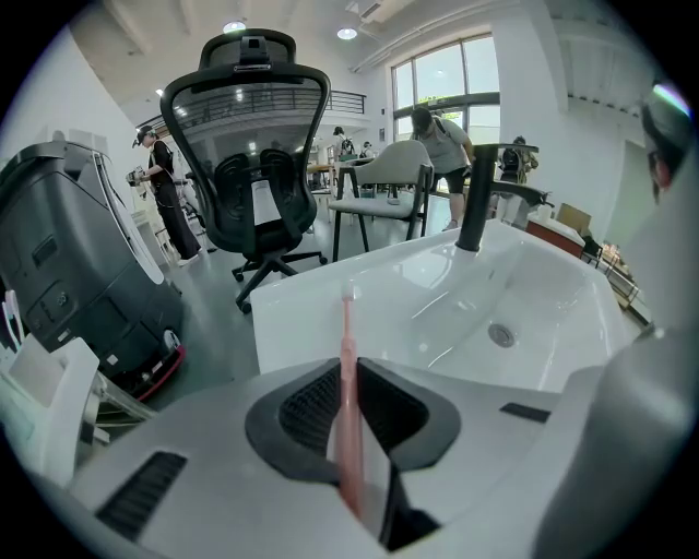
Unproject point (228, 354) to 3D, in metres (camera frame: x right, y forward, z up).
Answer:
(-0.545, 0.615, -0.344)

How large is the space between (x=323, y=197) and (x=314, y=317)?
5.816 feet

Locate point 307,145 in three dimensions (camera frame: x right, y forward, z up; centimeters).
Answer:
(-15.9, 52.8, 52.1)

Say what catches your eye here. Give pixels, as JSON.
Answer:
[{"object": "toothbrush", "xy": [347, 361]}]

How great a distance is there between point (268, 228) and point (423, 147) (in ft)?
3.014

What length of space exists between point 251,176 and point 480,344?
755 millimetres

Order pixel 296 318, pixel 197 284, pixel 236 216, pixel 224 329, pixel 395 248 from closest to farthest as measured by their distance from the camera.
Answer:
pixel 296 318 < pixel 395 248 < pixel 236 216 < pixel 224 329 < pixel 197 284

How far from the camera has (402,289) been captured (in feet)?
0.617

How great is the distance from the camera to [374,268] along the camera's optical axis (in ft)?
0.723

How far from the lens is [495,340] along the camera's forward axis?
227 millimetres

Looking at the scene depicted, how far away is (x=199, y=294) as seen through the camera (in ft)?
3.122

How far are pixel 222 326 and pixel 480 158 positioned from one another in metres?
1.123

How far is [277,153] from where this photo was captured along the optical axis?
1.634 ft

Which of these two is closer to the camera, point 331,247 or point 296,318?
point 296,318

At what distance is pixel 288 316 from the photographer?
0.156 m

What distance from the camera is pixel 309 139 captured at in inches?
19.91

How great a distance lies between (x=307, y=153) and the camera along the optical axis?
21.93 inches

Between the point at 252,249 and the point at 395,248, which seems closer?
the point at 395,248
